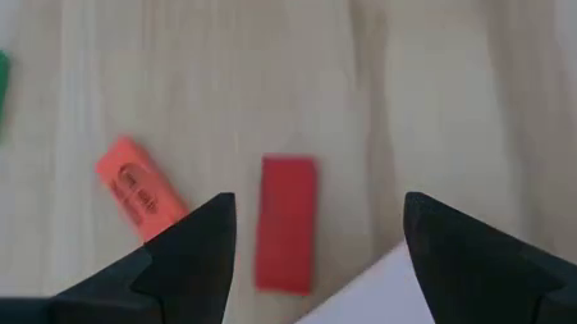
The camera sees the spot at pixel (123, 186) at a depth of 171 millimetres.
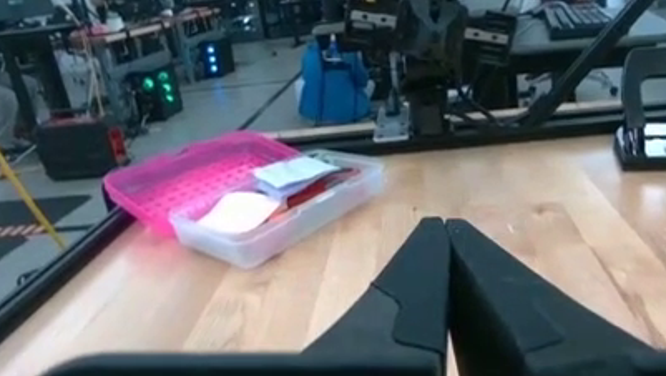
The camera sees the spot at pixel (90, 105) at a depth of 4128 millimetres.
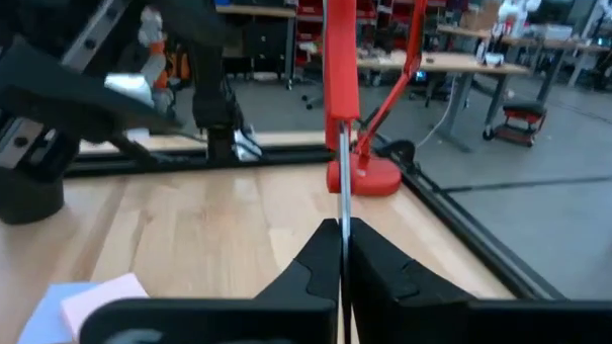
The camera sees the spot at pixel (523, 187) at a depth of 2487 millimetres.
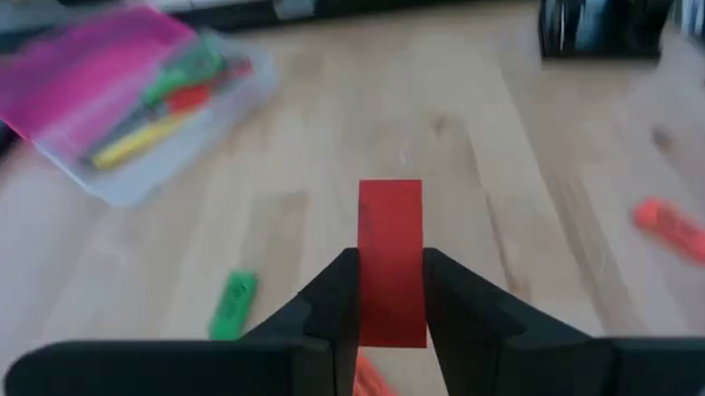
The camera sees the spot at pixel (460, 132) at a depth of 325 millimetres.
